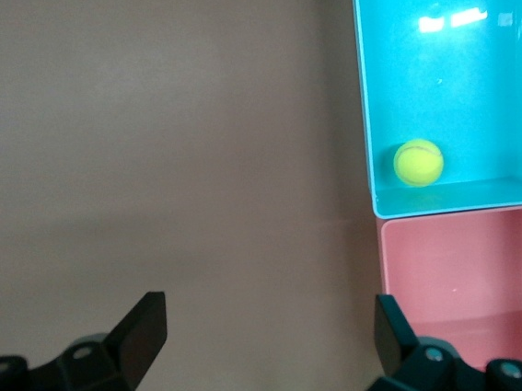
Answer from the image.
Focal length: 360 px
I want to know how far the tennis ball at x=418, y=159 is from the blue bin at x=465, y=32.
0.195 m
